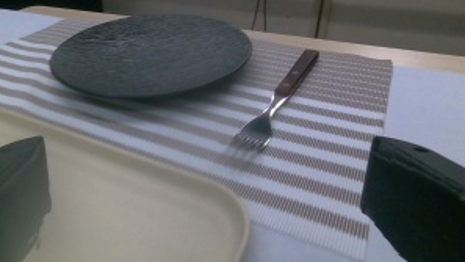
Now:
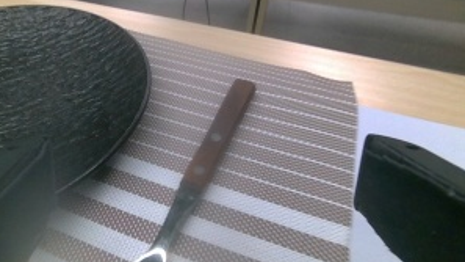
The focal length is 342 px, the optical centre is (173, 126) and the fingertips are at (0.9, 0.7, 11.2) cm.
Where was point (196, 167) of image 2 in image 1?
[284, 83]
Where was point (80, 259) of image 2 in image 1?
[219, 120]
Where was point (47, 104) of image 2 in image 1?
[188, 55]
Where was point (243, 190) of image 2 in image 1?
[314, 98]
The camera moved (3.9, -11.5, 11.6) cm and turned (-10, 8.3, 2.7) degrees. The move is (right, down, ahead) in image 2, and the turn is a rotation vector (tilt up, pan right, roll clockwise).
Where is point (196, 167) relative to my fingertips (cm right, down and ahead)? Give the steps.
In image 1: (284, 83)
Lens distortion: small
Corrected for the turn = (284, 83) rotated by (10, -8.3, -2.7) degrees = (231, 19)
Shift in y = 19 - 167 = -148 px
Pixels from centre = 19 - 126 = -107 px
Depth = (focal length * move down - pixels from centre * move ahead) / shift = (342 * (-11.5) - (-107) * 11.6) / (-148) = (-3933 - (-1241.2)) / (-148) = -2691.8 / (-148) = 18.2 cm
Right of the camera = (x - centre x) * depth / focal length = (196 - 173) * 18.2 / 342 = 1.2 cm
Down from the camera = (y - centre y) * depth / focal length = (167 - 126) * 18.2 / 342 = 2.2 cm
From the fingertips = (right, down, depth) - fingertips = (1.2, 2.2, 18.2) - (0.9, 0.7, 11.2) = (0.3, 1.5, 7.0) cm
Between the fingers? no
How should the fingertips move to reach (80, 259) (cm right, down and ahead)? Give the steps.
In image 1: (219, 120)
Lens distortion: small
Corrected for the turn = (219, 120) rotated by (10, -8.3, -2.7) degrees = (168, 59)
Shift in y = 59 - 259 = -200 px
Pixels from centre = 59 - 126 = -67 px
Depth = (focal length * move down - pixels from centre * move ahead) / shift = (342 * (-11.5) - (-67) * 11.6) / (-200) = (-3933 - (-777.2)) / (-200) = -3155.8 / (-200) = 15.8 cm
Right of the camera = (x - centre x) * depth / focal length = (80 - 173) * 15.8 / 342 = -4.3 cm
Down from the camera = (y - centre y) * depth / focal length = (259 - 126) * 15.8 / 342 = 6.1 cm
From the fingertips = (right, down, depth) - fingertips = (-4.3, 6.1, 15.8) - (0.9, 0.7, 11.2) = (-5.2, 5.4, 4.6) cm
Between the fingers? no
